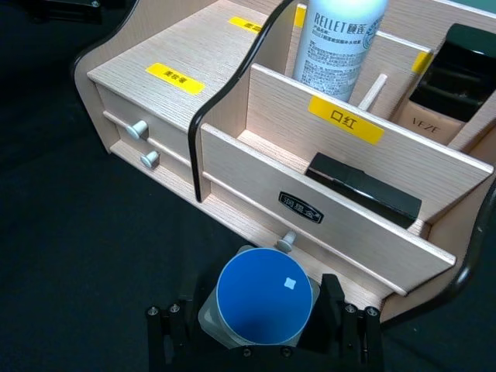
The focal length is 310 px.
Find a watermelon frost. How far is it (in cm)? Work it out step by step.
Position in the image: (263, 296)
Opposite edges: (215, 297), (312, 297)
Span in pixels = 312 - 215 = 97 px
True span ≈ 5.3 cm
Distance from the camera = focal length × true span / span in pixels = 310 × 5.3 / 97 = 16.9 cm
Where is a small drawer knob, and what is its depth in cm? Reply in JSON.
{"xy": [288, 239], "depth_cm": 22.2}
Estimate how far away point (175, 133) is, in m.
0.215
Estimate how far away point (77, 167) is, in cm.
27.7
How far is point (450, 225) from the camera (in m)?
0.180
